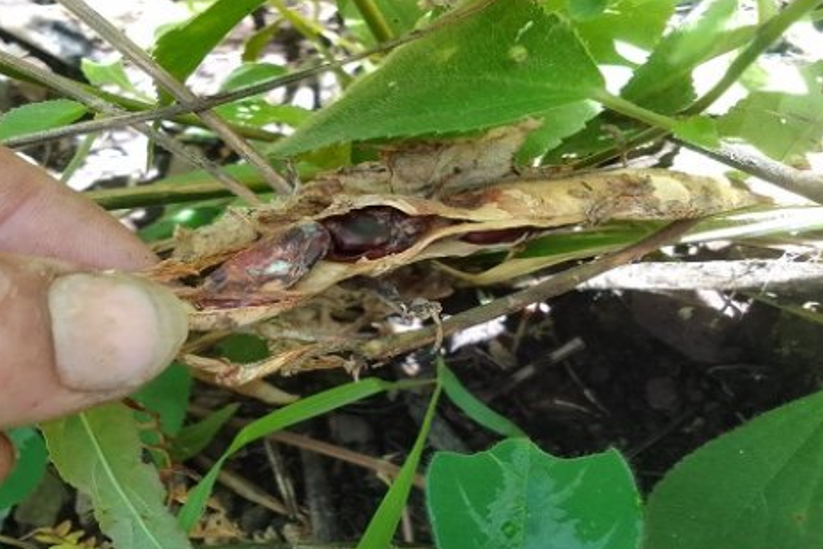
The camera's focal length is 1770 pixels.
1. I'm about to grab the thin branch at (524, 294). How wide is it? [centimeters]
0.2 centimeters
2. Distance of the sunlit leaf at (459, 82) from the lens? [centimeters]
19.2 centimeters
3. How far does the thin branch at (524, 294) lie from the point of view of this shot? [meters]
0.216 meters
